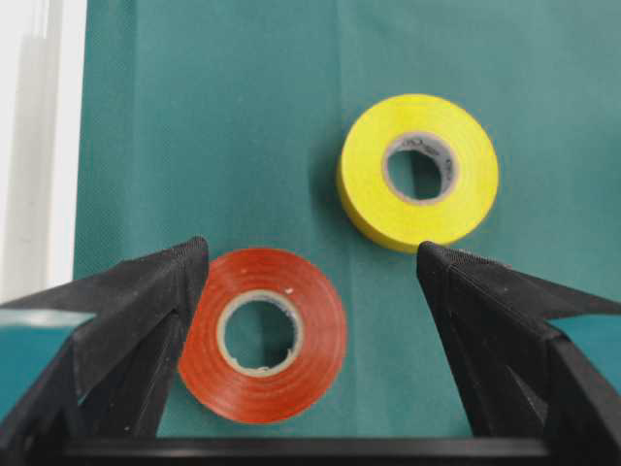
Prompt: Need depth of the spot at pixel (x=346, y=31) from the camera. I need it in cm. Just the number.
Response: 32.1

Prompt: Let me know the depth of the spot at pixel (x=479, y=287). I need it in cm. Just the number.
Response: 12.4

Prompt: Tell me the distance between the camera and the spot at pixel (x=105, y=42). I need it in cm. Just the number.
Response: 30.4

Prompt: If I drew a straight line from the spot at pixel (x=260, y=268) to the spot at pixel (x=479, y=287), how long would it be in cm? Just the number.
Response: 15.4

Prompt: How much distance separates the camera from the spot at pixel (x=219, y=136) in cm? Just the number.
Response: 30.0

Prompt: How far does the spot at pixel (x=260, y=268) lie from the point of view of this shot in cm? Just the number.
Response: 26.8

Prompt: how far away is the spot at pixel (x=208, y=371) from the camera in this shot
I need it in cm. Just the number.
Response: 25.4

